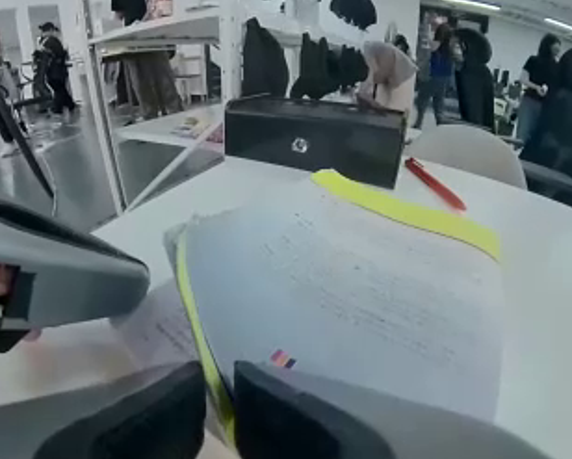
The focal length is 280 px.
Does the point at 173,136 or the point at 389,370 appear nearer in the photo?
the point at 389,370

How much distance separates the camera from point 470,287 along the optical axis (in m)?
0.185

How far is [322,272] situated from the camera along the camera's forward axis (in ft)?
0.570

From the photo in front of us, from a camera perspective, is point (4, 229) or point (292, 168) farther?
point (292, 168)

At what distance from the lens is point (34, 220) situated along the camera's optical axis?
0.352 ft

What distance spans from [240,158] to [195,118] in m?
0.622

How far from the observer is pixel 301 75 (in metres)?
0.892

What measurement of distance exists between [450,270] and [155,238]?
9.04 inches

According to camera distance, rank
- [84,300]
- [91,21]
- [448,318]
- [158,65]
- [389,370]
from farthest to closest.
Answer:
[158,65], [91,21], [448,318], [389,370], [84,300]

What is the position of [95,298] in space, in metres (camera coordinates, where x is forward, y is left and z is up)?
(0.104, 0.083, -0.032)

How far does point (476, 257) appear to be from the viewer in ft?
0.682

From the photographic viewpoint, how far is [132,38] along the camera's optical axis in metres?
0.720

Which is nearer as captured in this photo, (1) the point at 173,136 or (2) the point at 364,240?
(2) the point at 364,240

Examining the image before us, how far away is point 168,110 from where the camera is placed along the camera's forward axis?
2.263 m

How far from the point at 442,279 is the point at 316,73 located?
951 mm

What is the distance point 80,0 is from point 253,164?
885mm

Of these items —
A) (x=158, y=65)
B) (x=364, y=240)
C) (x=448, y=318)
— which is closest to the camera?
(x=448, y=318)

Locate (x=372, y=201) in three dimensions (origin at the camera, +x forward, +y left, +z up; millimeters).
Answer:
(260, -80, 25)

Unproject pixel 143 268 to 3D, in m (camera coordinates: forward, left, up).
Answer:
(0.133, 0.074, -0.021)

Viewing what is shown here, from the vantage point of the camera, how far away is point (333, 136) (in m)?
0.327

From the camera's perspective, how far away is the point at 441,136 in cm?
65.9

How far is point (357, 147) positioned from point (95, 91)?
0.935m

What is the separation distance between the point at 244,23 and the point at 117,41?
52.3 centimetres
